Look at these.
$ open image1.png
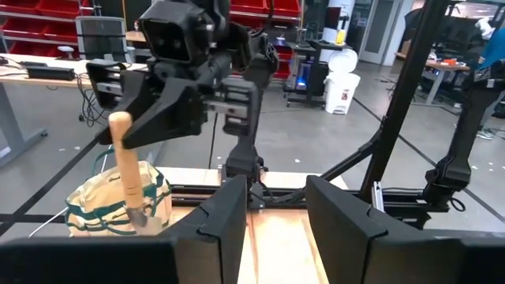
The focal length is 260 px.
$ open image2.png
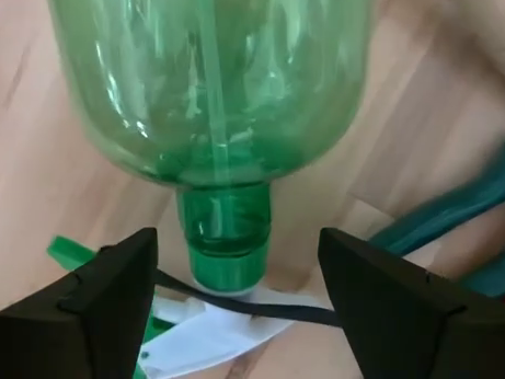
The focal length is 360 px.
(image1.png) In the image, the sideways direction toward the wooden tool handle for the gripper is left.
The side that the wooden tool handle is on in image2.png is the right.
